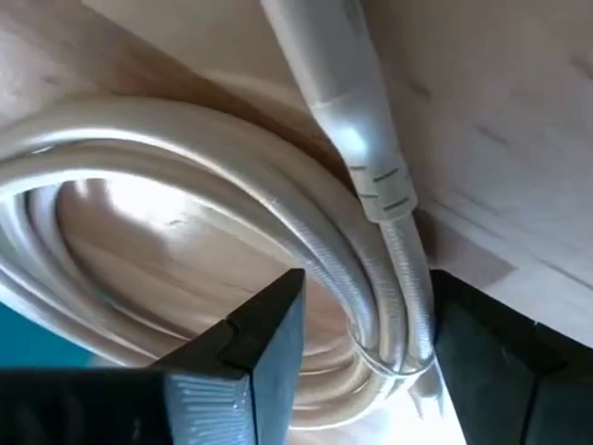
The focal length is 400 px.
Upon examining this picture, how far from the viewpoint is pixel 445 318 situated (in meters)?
0.088

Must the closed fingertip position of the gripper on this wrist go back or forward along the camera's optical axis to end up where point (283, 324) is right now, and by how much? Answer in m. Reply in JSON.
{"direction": "back", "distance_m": 0.030}

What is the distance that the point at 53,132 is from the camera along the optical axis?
3.82 inches

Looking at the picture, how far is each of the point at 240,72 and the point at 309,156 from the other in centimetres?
2.4

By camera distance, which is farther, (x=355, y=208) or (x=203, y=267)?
(x=203, y=267)

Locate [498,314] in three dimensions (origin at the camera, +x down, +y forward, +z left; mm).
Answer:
(18, 74, -39)

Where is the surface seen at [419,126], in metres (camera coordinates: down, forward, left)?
(-0.020, 0.083, -0.026)

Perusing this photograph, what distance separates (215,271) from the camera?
13.5 cm

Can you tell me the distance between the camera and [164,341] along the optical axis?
16.1cm

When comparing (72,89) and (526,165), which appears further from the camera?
(72,89)

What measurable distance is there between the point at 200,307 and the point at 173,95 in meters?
0.082

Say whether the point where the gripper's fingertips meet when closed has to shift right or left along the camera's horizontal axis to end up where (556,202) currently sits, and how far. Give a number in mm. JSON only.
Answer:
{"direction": "right", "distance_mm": 37}

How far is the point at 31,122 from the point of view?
0.100 meters

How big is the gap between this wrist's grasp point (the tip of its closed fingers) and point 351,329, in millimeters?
11

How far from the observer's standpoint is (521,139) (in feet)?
0.253

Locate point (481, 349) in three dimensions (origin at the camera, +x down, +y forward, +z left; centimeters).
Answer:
(2.4, 7.1, -3.4)

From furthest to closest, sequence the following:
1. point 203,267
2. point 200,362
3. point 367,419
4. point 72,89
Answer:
1. point 367,419
2. point 203,267
3. point 72,89
4. point 200,362

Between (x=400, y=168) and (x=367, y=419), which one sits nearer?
(x=400, y=168)

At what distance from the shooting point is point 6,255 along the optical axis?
13.7 cm

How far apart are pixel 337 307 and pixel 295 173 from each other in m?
0.056

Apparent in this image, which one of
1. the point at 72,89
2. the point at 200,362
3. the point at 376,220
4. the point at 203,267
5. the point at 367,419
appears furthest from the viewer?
the point at 367,419

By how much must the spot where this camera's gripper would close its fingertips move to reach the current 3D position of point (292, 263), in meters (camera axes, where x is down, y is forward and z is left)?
(-0.008, 0.011, 0.021)

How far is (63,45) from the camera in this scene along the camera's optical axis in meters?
0.099

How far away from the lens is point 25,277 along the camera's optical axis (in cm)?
14.2

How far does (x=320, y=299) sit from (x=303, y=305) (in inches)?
1.20

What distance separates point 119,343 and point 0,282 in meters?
0.044

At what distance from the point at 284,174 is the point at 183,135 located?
0.023m
